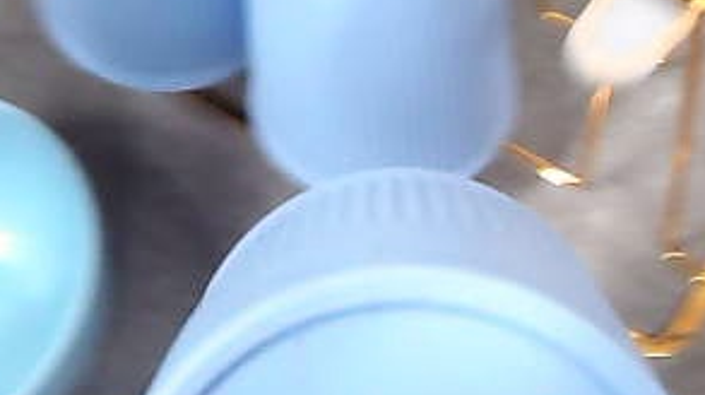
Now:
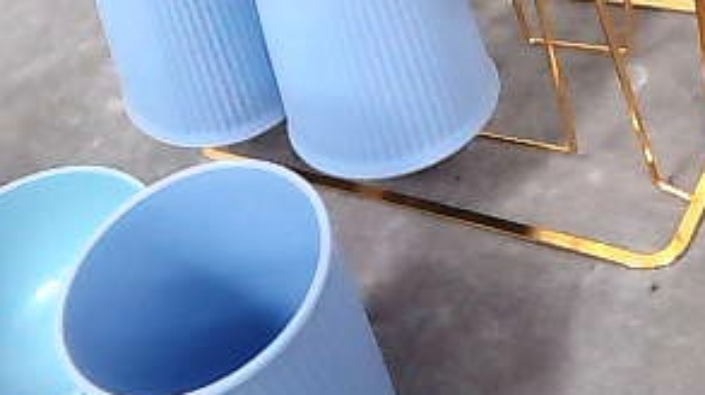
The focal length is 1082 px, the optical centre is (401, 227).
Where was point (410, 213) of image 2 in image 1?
hidden
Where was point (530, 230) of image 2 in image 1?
hidden
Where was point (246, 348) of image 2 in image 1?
hidden
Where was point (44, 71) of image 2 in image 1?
out of view
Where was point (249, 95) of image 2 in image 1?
[209, 50]
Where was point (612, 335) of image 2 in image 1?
out of view
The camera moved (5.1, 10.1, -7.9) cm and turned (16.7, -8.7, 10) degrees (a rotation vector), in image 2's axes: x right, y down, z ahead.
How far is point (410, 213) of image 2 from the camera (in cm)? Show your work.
Match in image 1: hidden, so can't triangulate
Depth ≈ 43.1 cm
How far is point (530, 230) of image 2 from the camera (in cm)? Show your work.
Match in image 1: hidden, so can't triangulate
Depth ≈ 40.5 cm
